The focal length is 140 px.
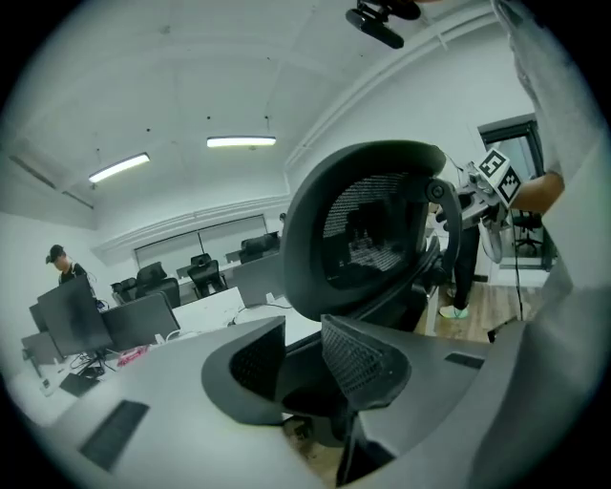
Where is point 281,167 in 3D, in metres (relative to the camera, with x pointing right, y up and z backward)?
(-0.696, 2.258, -3.814)

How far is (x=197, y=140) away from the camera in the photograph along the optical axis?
82.80 inches

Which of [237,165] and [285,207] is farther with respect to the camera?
[285,207]

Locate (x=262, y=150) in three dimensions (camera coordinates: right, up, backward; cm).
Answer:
(-111.0, 245.6, -322.1)

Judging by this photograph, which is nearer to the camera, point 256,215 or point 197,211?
point 197,211

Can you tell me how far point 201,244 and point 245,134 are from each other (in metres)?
2.828

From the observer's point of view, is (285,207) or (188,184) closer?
(188,184)

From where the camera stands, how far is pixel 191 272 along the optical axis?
6.452 feet

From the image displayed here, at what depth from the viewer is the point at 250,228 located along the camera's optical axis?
3934 mm

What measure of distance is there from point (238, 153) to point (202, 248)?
258.5 cm

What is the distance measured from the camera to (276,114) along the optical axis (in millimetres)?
2218

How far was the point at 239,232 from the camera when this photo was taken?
3.764m

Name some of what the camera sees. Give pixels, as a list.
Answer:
- chair (372, 224)

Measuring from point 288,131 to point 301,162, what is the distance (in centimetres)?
88.6

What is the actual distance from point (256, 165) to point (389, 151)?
4.176m

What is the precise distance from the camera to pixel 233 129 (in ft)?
7.419

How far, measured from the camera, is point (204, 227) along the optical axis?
3282 mm

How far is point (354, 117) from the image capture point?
1983 mm
